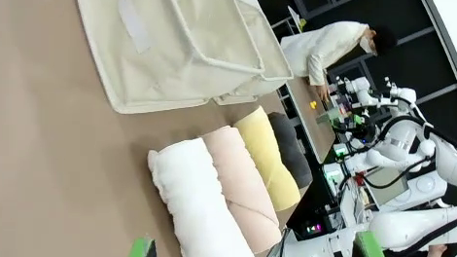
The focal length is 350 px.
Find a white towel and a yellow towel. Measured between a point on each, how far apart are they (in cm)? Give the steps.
White towel: pixel (217, 256), depth ≈ 40.8 cm
Yellow towel: pixel (256, 129), depth ≈ 72.2 cm
Gap across the image ≈ 17.2 cm
Depth gap = 72.2 − 40.8 = 31.4 cm
Distance = √(gap across the image² + depth gap²) = √(17.2² + 31.4²) = 35.8 cm
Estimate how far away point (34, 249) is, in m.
0.252
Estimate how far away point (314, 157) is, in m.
2.057
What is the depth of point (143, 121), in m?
0.470
